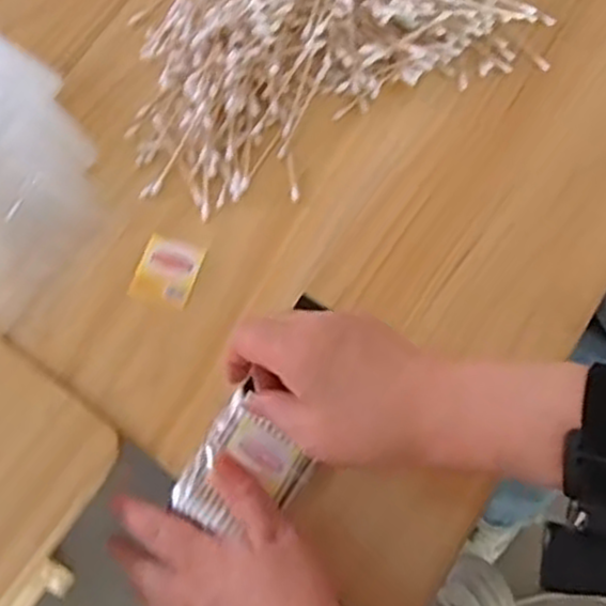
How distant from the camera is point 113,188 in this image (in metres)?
0.557

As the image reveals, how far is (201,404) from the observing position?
51.9 centimetres

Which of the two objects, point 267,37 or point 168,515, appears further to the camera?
point 267,37

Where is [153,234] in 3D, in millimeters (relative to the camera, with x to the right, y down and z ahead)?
(-99, -47, 551)

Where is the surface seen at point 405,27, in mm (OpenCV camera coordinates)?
(74, -198, 570)

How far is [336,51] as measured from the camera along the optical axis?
0.566 metres

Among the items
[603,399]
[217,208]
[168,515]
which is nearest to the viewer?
[603,399]

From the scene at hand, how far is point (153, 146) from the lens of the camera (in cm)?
56.4

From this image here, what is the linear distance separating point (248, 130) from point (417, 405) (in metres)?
0.244

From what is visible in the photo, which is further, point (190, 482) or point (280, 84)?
point (280, 84)

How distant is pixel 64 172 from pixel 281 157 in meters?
0.145

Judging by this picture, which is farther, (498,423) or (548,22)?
(548,22)

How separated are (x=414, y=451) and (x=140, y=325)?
0.676 feet

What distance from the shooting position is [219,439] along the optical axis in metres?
0.503

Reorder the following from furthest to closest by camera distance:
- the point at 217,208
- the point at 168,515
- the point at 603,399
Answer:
the point at 217,208 → the point at 168,515 → the point at 603,399

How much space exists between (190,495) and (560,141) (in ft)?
1.132

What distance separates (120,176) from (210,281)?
0.098 m

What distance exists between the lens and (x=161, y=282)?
54.1 centimetres

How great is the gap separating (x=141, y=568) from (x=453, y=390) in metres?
0.214

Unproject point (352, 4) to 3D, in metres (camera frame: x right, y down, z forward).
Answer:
(0.035, -0.212, 0.562)

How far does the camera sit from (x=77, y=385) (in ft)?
1.719

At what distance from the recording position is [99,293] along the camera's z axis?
1.769ft

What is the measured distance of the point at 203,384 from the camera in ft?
1.720
